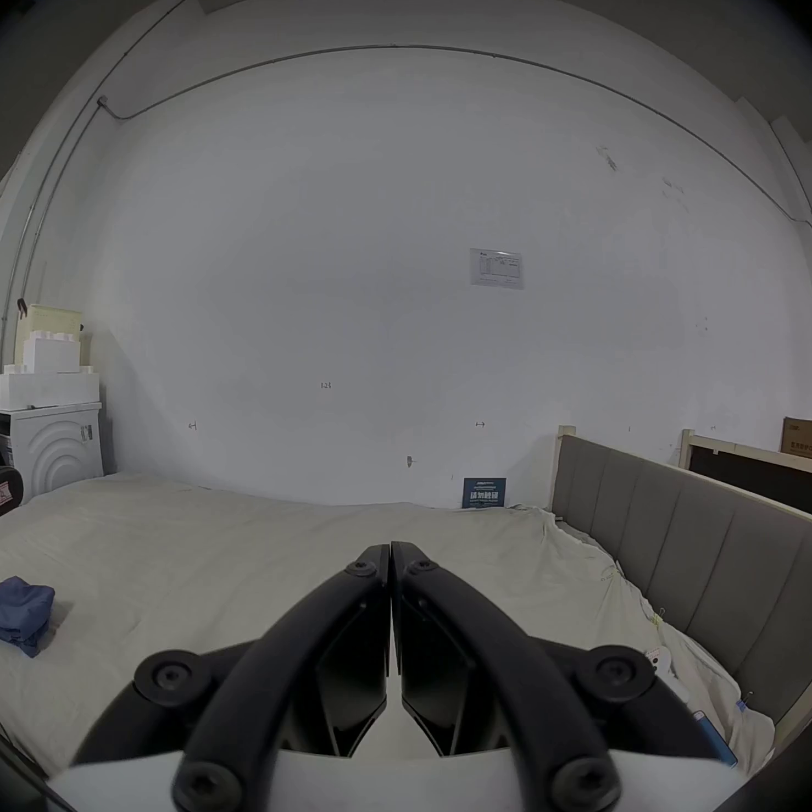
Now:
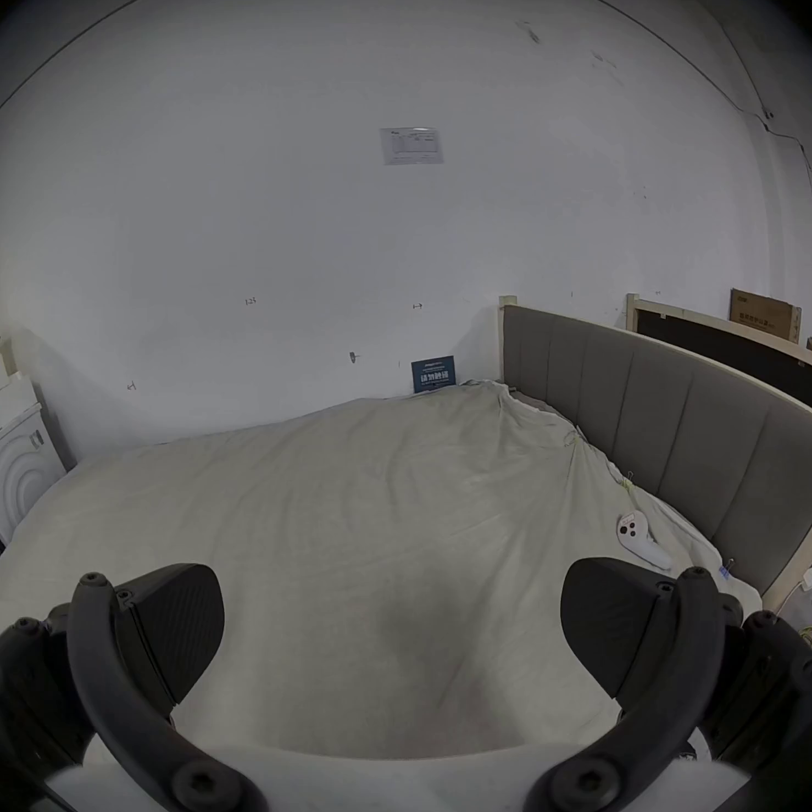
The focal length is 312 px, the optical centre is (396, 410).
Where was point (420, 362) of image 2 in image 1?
[473, 479]
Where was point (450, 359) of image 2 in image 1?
[502, 481]
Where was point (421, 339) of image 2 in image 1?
[477, 456]
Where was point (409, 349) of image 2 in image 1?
[464, 465]
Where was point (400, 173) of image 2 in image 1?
[483, 294]
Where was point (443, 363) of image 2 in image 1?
[494, 483]
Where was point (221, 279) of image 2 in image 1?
[304, 357]
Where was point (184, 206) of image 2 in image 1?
[285, 280]
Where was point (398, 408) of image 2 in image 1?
[442, 519]
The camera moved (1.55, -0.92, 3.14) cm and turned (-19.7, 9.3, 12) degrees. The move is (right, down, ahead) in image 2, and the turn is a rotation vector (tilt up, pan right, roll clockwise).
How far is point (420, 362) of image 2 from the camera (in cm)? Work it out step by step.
Match in image 1: (473, 479)
Lens distortion: small
Corrected for the turn = (473, 479) rotated by (19.7, -9.3, -12) degrees = (421, 359)
Shift in y = 359 - 362 = -3 px, too small to triangulate
Depth ≈ 122.5 cm
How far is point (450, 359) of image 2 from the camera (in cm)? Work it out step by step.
Match in image 1: (502, 481)
Lens distortion: small
Corrected for the turn = (502, 481) rotated by (19.7, -9.3, -12) degrees = (448, 355)
Shift in y = 355 - 359 = -4 px, too small to triangulate
Depth ≈ 124.2 cm
